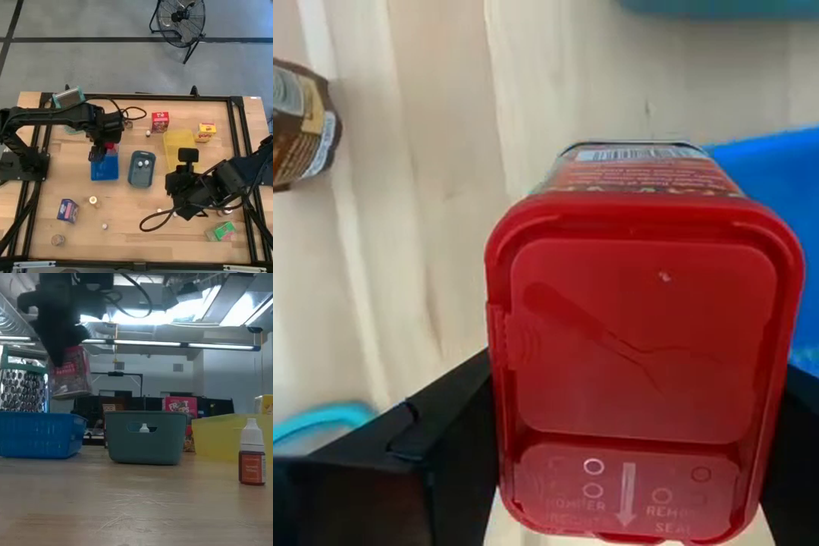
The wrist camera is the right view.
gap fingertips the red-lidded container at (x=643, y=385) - 1.3 inches
